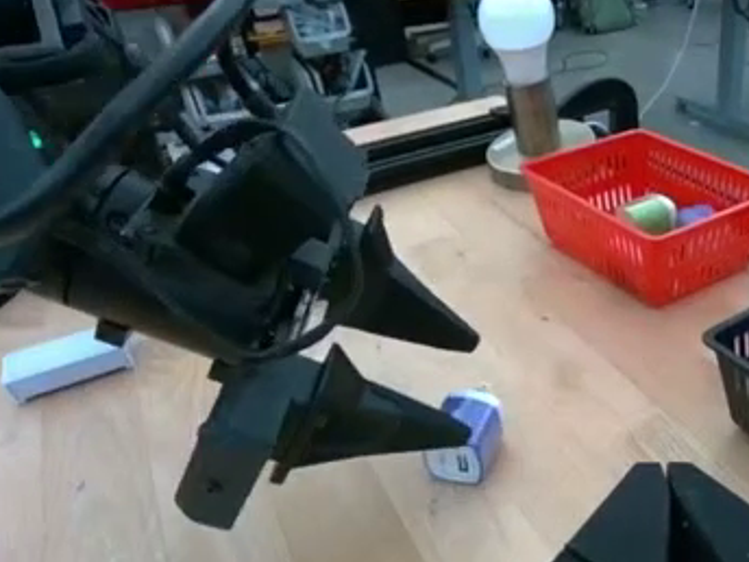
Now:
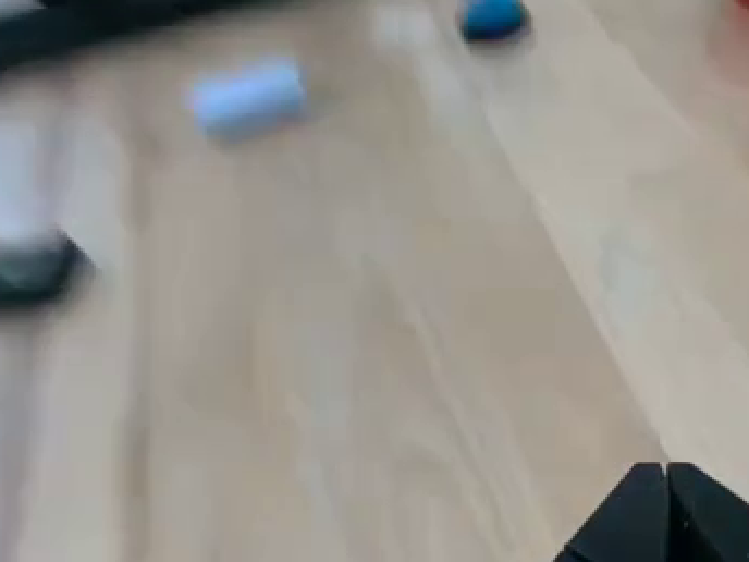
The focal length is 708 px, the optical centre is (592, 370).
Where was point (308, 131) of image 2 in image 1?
[128, 381]
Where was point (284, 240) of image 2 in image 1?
[88, 495]
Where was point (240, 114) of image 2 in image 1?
[53, 368]
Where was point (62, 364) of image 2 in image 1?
out of view
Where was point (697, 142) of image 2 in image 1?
[514, 373]
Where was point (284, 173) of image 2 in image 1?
[96, 425]
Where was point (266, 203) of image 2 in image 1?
[72, 457]
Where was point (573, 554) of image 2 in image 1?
on the gripper
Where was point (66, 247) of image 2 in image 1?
out of view
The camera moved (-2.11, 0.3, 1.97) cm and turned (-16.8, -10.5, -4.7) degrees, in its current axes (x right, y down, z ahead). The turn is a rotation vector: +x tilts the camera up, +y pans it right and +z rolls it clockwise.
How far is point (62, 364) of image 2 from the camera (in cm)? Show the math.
In image 1: out of view, so can't triangulate
Estimated depth ≈ 31.4 cm
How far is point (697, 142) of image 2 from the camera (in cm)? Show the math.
In image 1: (514, 373)
Lens distortion: small
With the camera's turn undone = (514, 373) rotated by (16.8, 10.5, 4.7) degrees = (653, 158)
Shift in x = 653 − 697 = -44 px
Pixels from centre = 653 − 592 = 61 px
Depth = (focal length × move right − pixels from centre × move ahead) ÷ shift = (708 × (-2.11) − 61 × 1.97) ÷ (-44) = (-1493.88 − 120.17) ÷ (-44) = -1614.05 ÷ (-44) = 36.7 cm
